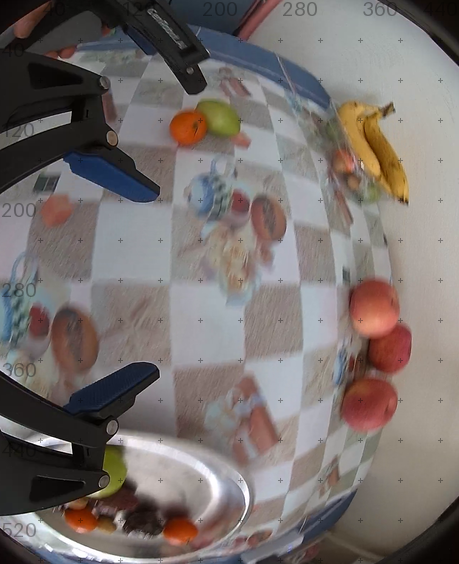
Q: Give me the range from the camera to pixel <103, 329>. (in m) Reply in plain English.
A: 0.134 metres.
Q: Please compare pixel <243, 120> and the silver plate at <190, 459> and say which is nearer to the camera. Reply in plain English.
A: The silver plate at <190, 459>, it seems.
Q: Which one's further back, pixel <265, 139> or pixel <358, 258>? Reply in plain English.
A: Pixel <358, 258>, by depth.
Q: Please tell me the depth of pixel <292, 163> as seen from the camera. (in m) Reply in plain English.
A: The depth is 0.231 metres.
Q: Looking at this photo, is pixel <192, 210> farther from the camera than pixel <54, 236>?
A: yes
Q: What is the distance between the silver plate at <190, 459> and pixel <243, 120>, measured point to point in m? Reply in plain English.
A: Estimated: 0.358 metres.
